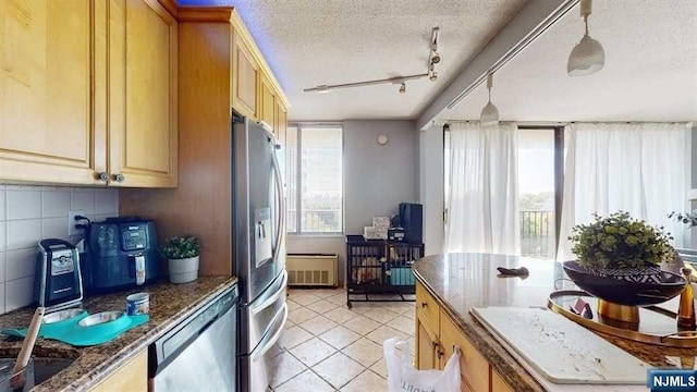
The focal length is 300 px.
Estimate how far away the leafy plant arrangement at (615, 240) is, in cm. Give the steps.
Edges: (568, 239), (672, 236)
True size: about 31.3 cm
Size in the image = sqrt((672 - 568)^2 + (239 - 236)^2) = 104 px
Depth = focal length * true size / size in the image = 300 * 31.3 / 104 = 90.3 cm
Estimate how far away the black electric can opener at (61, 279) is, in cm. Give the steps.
Edges: (52, 238), (52, 311)
True size: about 28.2 cm
Size in the image = 311 - 238 = 73 px
Depth = focal length * true size / size in the image = 300 * 28.2 / 73 = 115.9 cm
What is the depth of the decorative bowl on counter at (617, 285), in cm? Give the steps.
Edges: (562, 269), (686, 282)
True size: about 36.9 cm
Size in the image = sqrt((686 - 562)^2 + (282 - 269)^2) = 125 px
Depth = focal length * true size / size in the image = 300 * 36.9 / 125 = 88.6 cm
